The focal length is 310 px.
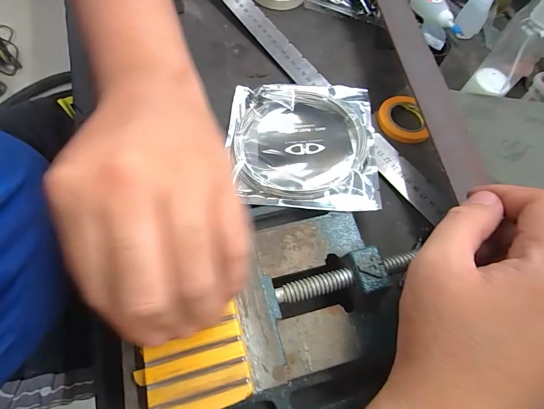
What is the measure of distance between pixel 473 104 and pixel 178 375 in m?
0.382

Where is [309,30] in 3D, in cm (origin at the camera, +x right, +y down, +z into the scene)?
(4.8, -22.2, 40.0)

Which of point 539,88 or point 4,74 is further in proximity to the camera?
point 4,74

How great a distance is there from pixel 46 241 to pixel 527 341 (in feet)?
1.357

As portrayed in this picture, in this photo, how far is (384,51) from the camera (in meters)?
0.404

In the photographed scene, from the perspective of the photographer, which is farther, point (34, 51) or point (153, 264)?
point (34, 51)

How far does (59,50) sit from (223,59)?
1778mm

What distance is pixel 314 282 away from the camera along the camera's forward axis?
21.7 centimetres

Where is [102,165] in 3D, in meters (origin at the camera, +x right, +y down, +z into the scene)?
(-0.069, -0.016, 0.128)

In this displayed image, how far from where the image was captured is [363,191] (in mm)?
284

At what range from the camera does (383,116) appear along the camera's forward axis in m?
0.345

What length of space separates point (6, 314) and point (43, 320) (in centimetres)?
4.3

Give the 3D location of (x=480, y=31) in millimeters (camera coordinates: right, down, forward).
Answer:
(282, -233, 422)

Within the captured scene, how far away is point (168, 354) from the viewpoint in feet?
0.577

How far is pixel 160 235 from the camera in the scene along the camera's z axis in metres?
0.126

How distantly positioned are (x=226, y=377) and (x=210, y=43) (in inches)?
14.65

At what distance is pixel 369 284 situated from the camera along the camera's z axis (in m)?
0.208

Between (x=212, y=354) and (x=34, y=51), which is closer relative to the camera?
(x=212, y=354)

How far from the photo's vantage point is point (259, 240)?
24.4 centimetres

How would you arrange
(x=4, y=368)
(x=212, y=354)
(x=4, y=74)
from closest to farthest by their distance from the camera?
(x=212, y=354), (x=4, y=368), (x=4, y=74)

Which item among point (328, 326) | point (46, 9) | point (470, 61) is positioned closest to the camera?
point (328, 326)

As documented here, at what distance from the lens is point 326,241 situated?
245mm

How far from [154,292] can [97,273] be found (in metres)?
0.028
